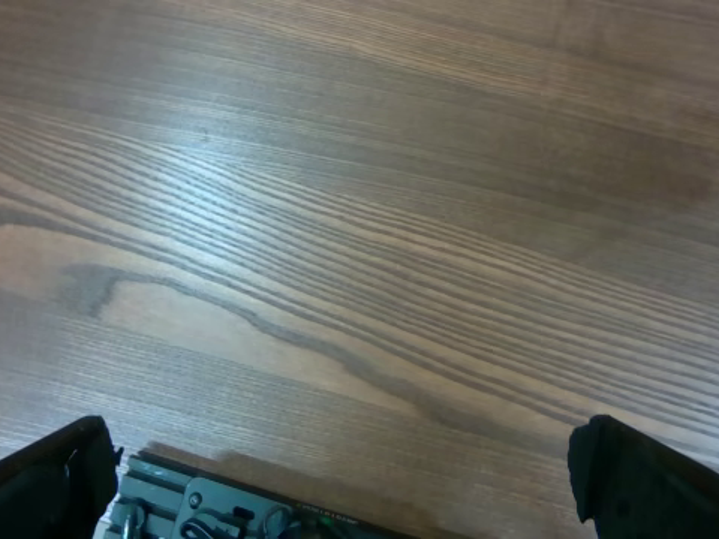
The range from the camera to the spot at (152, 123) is 40.8 cm.
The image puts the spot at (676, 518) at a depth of 7.2 cm.
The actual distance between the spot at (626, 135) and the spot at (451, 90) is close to 14.6 cm.
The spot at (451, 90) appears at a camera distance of 40.5 cm.
